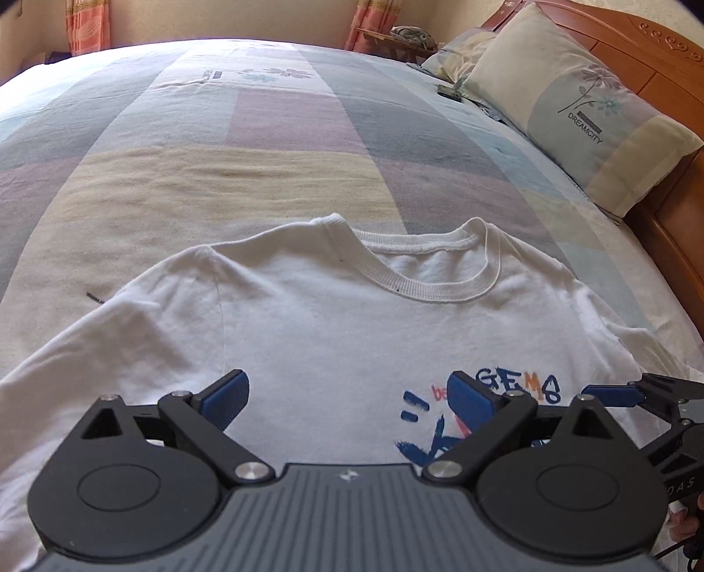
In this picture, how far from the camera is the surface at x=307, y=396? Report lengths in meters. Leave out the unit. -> 0.176
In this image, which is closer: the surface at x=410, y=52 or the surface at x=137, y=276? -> surface at x=137, y=276
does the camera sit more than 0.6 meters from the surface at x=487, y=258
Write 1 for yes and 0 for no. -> 0
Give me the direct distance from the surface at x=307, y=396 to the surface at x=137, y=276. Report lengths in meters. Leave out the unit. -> 0.141
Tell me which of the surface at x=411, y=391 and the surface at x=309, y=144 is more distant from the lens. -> surface at x=309, y=144
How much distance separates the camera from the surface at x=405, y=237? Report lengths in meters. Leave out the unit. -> 0.283
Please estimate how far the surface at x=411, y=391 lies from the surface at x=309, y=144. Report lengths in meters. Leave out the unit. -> 0.300
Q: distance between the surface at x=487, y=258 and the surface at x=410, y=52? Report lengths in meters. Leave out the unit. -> 1.574
